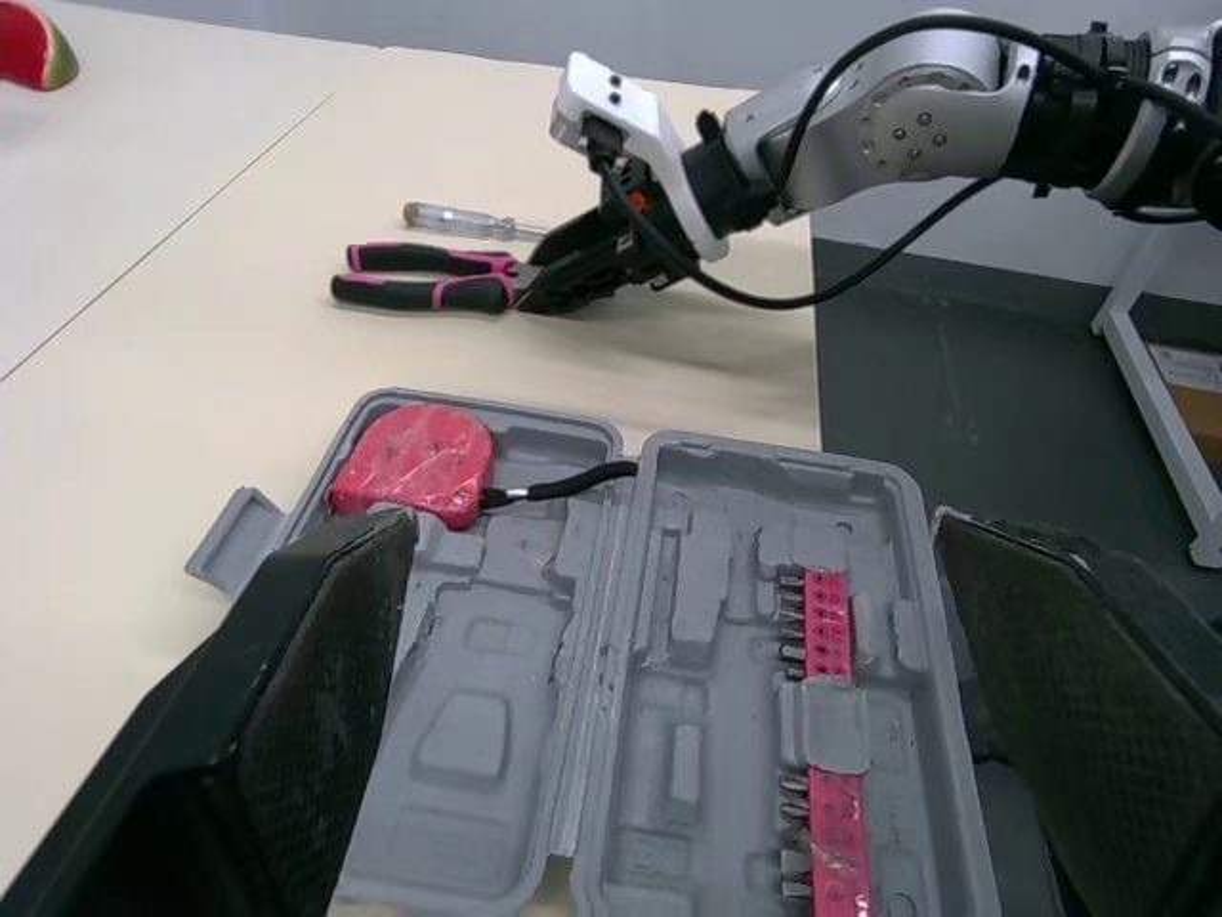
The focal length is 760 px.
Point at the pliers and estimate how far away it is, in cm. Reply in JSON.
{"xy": [485, 281], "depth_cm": 41.3}
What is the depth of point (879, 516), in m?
0.324
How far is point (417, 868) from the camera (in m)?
0.219
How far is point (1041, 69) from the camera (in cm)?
29.3
